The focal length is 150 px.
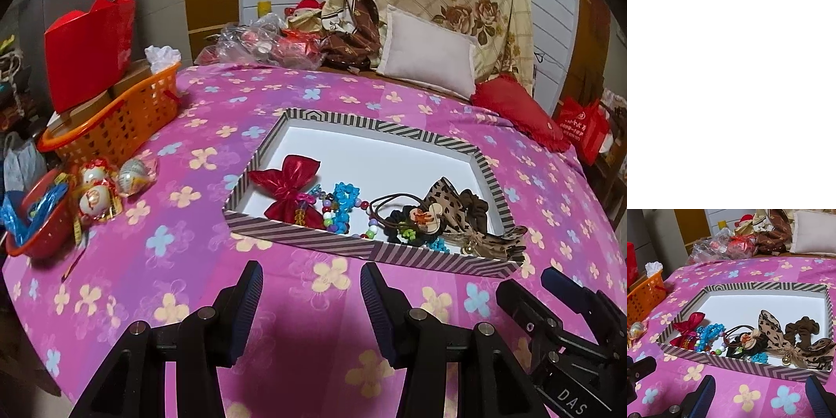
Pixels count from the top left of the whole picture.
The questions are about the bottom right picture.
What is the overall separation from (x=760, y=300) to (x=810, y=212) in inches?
33.37

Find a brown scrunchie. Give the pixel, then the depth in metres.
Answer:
(802,329), 0.220 metres

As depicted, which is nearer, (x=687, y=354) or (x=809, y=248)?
(x=687, y=354)

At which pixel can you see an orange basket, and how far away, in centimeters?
(635,300), 49.0 centimeters

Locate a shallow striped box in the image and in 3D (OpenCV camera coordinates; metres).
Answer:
(757, 364), at (0.032, 0.065, 0.185)

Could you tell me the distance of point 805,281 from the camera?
1.291 ft

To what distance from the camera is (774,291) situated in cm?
36.4

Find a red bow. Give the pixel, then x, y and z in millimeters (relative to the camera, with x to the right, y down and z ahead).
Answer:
(687, 330), at (-96, 34, 321)

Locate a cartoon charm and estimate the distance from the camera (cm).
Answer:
(746, 340), 23.5 cm

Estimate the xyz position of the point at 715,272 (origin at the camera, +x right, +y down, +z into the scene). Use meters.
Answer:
(-0.077, -0.191, 0.691)

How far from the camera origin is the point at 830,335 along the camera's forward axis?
18.9 cm

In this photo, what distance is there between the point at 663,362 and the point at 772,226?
36.67 inches

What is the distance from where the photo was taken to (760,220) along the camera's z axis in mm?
884

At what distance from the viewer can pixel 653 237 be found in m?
1.485

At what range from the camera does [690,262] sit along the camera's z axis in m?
1.039

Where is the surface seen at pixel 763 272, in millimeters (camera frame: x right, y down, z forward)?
(111, -153, 538)

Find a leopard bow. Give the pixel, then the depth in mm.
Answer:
[776, 335], 227 mm

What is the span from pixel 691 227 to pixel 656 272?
950mm

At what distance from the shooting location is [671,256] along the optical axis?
1.554m

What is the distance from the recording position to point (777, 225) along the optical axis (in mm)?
808

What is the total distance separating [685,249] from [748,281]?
1.207 metres

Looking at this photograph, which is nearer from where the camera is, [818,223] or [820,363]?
[820,363]

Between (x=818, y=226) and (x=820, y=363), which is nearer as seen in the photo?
(x=820, y=363)
